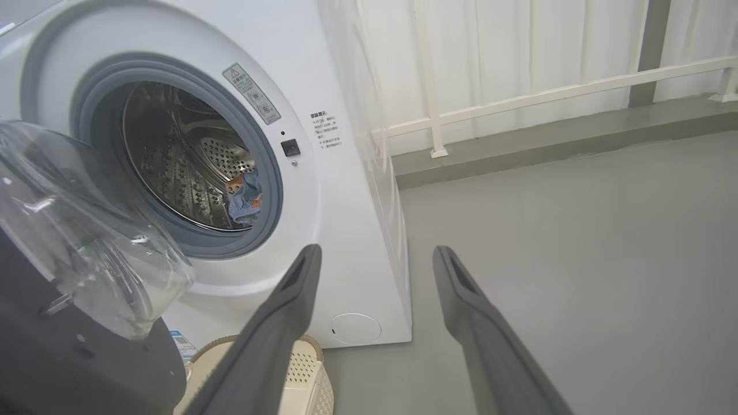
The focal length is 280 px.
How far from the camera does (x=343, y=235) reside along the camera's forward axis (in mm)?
429

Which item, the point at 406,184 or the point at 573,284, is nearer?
the point at 573,284

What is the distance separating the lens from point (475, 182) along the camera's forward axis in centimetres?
103.3

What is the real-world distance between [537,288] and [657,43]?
100.6 cm

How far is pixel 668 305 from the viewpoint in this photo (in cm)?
47.5

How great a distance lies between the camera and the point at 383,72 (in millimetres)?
1022

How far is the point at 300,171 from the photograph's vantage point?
401 millimetres

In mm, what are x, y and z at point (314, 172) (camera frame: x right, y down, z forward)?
(-74, -48, 398)

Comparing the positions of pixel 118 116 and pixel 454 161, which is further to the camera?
pixel 454 161

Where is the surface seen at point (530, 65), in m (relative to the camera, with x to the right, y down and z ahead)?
(0.578, -0.499, 0.971)

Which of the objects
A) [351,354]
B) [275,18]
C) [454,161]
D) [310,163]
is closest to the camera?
[275,18]

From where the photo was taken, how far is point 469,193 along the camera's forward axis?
984mm

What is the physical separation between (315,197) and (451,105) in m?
0.84

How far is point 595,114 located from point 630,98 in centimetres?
13.6

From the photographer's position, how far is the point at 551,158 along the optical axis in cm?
101.7

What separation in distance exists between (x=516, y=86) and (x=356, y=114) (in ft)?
2.99

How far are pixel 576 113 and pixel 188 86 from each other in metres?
1.31

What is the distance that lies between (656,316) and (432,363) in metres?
0.41

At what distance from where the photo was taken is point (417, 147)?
117.1 centimetres

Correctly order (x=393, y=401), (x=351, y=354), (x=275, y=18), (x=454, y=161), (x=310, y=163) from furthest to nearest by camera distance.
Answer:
(x=454, y=161) → (x=351, y=354) → (x=393, y=401) → (x=310, y=163) → (x=275, y=18)

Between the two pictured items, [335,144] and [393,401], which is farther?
[393,401]

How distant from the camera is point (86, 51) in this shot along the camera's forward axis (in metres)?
0.34

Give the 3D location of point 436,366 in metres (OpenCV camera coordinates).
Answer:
(0.127, 0.293, 0.506)
